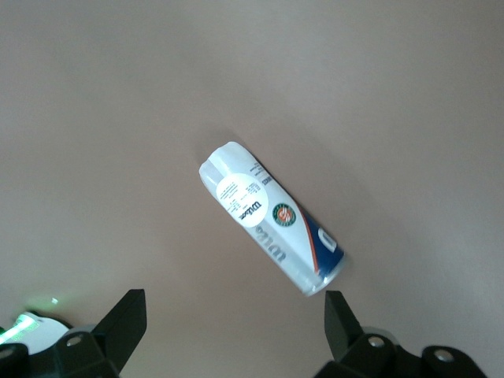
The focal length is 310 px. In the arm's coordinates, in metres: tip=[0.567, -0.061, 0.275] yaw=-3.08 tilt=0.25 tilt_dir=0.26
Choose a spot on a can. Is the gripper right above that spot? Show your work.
Can: at (280, 226)
Spot straight below the gripper: (289, 220)
Offset right in the picture ≈ -0.009 m
Offset up in the picture ≈ -0.007 m
Picture right, in the arm's axes = (cos(yaw), sin(yaw)) = (cos(-3.08), sin(-3.08)) = (-0.998, -0.062)
Picture up, in the arm's axes = (-sin(yaw), cos(yaw)) = (0.062, -0.998)
Move = offset right × picture right + offset up × picture up = -0.009 × (-0.998, -0.062) + (-0.007) × (0.062, -0.998) = (0.009, 0.008) m
Target = tip + move = (0.567, -0.061) + (0.009, 0.008) = (0.576, -0.053) m
Distance to move = √(0.009² + 0.008²) = 0.012 m
Lined up (within 0.02 m)? 0.012 < 0.02, so yes
